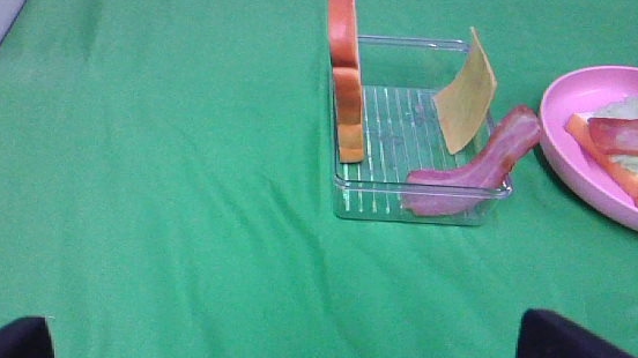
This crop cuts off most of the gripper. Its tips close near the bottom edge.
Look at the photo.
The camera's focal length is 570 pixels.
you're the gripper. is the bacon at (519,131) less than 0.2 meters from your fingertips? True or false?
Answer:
false
